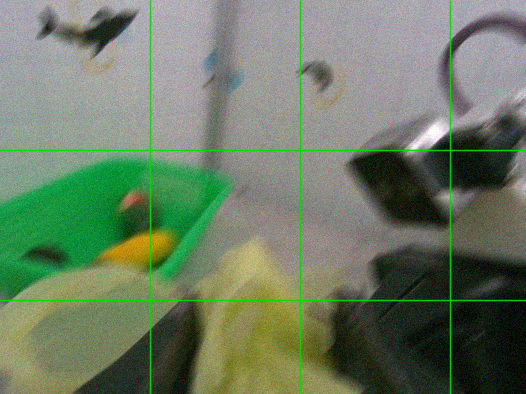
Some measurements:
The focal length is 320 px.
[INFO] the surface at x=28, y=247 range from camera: 454 mm
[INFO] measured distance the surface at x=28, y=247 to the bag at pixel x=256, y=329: 485 mm
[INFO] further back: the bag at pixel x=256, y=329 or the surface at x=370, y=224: the surface at x=370, y=224
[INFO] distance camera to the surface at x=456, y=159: 118 mm
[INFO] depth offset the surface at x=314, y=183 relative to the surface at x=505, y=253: 685 mm
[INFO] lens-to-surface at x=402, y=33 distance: 642 mm
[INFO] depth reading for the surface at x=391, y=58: 663 mm
